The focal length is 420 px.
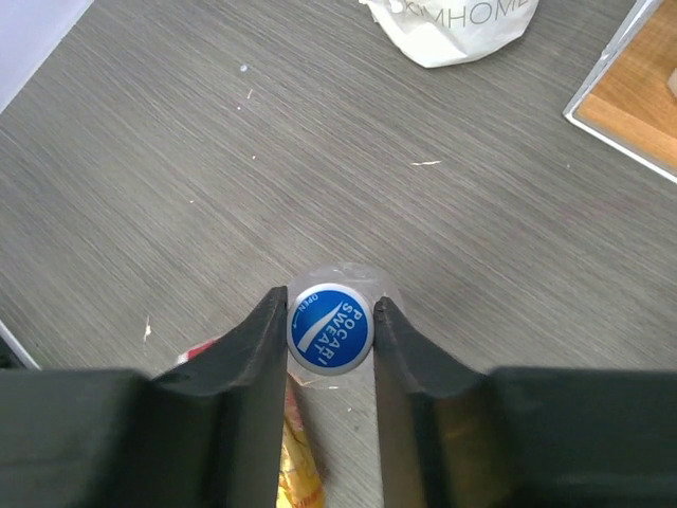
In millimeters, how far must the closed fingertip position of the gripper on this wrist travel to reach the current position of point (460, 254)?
211

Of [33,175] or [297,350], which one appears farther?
[33,175]

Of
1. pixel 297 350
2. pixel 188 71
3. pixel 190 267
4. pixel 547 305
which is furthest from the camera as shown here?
pixel 188 71

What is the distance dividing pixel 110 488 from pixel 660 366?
14.22 inches

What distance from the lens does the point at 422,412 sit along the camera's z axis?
0.224 feet

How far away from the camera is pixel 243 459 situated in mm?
82

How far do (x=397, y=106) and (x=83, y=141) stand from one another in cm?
32.8

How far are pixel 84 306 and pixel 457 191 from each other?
14.29 inches

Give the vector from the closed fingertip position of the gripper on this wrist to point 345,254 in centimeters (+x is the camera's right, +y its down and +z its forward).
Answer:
(0.7, -1.7, 20.4)

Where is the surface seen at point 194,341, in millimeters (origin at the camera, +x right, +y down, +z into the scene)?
(-130, 78, 367)

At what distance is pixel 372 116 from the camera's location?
37.1 centimetres

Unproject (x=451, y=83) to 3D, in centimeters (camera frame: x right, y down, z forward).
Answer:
(9.8, -15.0, 36.2)

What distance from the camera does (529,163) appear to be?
0.336 meters

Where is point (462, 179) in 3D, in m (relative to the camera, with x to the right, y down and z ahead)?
(0.102, -0.062, 0.345)

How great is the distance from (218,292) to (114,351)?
0.115m

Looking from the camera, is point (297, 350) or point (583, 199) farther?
point (583, 199)

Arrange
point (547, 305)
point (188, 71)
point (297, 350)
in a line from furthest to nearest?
point (188, 71) → point (547, 305) → point (297, 350)

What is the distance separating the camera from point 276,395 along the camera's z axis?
12.4 centimetres

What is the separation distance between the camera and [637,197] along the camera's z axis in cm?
31.6

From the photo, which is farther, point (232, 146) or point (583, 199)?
point (232, 146)

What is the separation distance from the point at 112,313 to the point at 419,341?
37.3 centimetres

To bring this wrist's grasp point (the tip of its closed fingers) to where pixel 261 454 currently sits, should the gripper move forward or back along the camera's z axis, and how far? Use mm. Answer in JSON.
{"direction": "back", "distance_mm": 49}

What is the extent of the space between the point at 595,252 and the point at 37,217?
20.60 inches

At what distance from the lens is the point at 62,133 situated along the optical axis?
439 mm

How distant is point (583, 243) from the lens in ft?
1.042

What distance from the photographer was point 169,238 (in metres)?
0.390

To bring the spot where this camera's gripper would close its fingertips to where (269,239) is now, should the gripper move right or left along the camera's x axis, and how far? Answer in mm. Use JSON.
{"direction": "left", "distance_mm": 60}
